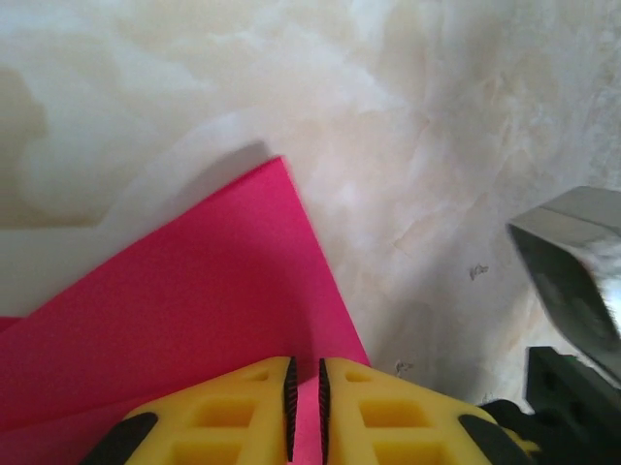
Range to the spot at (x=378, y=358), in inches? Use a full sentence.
The range from the camera to the spot at (x=378, y=358) is 4.7 inches.
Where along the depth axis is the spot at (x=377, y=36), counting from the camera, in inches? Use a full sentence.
The distance between the lens and the spot at (x=377, y=36) is 3.8 inches.
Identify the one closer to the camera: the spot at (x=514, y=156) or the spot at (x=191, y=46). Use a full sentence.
Looking at the spot at (x=514, y=156) and the spot at (x=191, y=46), the camera sits closer to the spot at (x=191, y=46).
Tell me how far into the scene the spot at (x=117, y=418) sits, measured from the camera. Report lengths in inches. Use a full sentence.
Looking through the camera, the spot at (x=117, y=418) is about 2.6 inches away.
